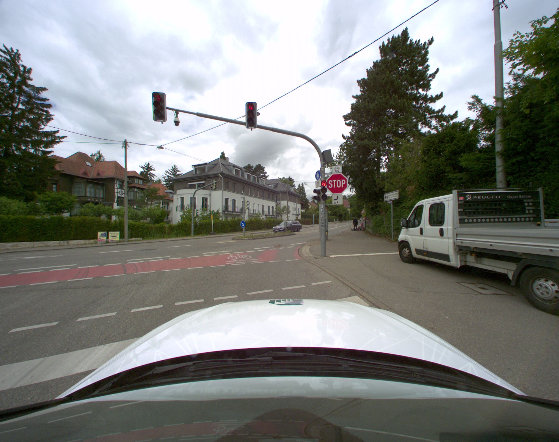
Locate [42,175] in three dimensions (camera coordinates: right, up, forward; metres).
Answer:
(-32.70, 5.88, 28.37)

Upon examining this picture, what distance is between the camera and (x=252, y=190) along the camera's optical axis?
44.5 m

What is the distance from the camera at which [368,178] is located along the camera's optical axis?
1857 centimetres

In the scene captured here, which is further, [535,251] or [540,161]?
[540,161]

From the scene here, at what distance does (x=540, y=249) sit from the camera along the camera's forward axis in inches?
130

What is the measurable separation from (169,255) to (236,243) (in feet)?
16.7

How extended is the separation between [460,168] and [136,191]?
53.5m

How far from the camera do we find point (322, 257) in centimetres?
872

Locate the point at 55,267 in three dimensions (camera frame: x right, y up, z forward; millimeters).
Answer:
(-8118, -1685, 7461)

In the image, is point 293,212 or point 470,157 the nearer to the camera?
point 470,157

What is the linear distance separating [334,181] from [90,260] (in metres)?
10.8

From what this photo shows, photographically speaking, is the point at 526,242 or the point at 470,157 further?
the point at 470,157

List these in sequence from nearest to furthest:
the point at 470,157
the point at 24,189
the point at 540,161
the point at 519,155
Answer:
the point at 540,161 < the point at 519,155 < the point at 470,157 < the point at 24,189

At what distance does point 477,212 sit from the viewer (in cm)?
517

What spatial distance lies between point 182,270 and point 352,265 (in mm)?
5467

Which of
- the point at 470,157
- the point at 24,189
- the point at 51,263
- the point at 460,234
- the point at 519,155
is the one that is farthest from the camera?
the point at 24,189

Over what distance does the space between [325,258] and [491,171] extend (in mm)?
6574

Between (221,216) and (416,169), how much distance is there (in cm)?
2804

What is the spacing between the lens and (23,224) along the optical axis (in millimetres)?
17968

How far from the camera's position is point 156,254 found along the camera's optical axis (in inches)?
394

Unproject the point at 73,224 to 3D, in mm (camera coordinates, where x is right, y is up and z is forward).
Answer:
(-19715, -424, 19614)

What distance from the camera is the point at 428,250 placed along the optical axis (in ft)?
20.1

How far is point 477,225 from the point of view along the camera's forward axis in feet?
17.1
